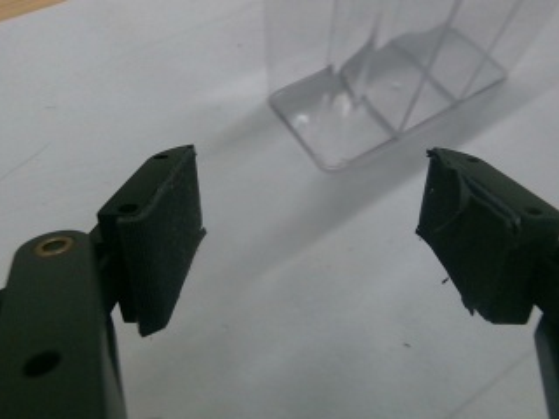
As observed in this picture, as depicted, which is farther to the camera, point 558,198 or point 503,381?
point 558,198

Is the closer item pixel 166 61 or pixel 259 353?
pixel 259 353

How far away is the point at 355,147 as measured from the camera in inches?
7.26

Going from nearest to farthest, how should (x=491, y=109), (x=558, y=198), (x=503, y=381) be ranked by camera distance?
(x=503, y=381) → (x=558, y=198) → (x=491, y=109)

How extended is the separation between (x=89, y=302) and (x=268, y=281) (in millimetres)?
98

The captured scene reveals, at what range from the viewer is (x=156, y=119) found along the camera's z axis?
194 mm

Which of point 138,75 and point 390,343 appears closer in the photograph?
point 390,343

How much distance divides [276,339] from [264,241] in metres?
0.041

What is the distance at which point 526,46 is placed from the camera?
21.7cm

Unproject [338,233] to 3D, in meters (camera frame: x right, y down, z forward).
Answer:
(0.026, 0.010, 0.165)

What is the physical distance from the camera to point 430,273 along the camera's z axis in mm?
157

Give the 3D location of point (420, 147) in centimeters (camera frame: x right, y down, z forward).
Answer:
(7.0, -3.1, 18.6)

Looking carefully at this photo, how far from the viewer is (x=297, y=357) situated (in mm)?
142

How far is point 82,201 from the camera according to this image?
17.3cm

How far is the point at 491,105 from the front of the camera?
198mm

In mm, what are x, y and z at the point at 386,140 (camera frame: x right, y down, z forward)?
(53, -34, 187)

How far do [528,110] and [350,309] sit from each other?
0.146 m

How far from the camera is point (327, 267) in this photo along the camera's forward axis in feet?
0.519

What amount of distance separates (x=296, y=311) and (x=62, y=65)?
0.187 meters

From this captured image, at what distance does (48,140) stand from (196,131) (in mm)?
73

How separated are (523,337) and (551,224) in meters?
0.096

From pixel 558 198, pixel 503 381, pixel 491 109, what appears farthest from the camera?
pixel 491 109

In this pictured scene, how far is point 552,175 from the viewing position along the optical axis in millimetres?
178
